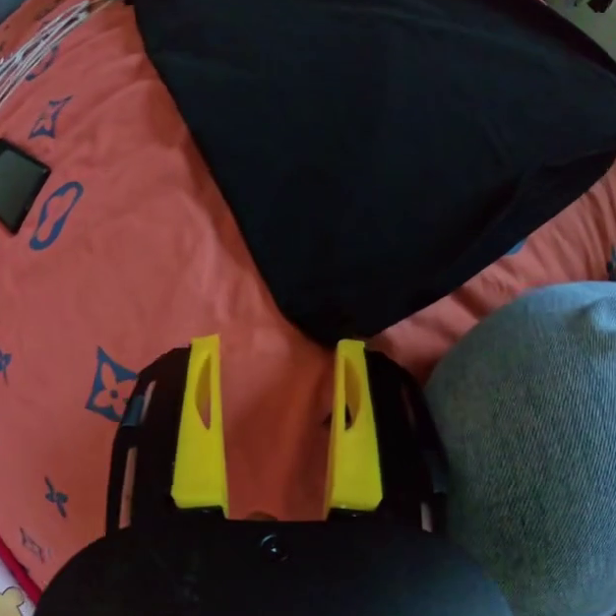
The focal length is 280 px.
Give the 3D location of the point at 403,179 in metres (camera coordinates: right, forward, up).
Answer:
(0.061, 0.157, 0.079)

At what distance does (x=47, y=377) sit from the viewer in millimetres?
164

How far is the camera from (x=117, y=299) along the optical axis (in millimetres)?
165

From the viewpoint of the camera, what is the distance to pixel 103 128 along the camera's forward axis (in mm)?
175

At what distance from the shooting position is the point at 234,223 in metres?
0.167

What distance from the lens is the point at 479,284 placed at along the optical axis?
17.4 cm

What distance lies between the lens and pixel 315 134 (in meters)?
0.160

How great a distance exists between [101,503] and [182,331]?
187 mm

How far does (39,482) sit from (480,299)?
1.456 ft

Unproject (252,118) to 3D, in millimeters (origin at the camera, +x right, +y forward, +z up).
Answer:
(-33, 162, 130)

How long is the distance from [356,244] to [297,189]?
0.160 ft

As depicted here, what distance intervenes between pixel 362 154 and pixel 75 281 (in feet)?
0.750

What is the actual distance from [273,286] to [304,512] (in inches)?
5.93

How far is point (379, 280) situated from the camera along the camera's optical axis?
159mm

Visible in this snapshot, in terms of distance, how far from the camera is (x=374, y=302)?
16.0cm

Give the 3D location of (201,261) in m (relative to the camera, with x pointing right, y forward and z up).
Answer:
(-0.067, 0.165, 0.031)

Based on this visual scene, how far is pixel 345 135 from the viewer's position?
0.522ft

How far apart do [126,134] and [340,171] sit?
0.589ft
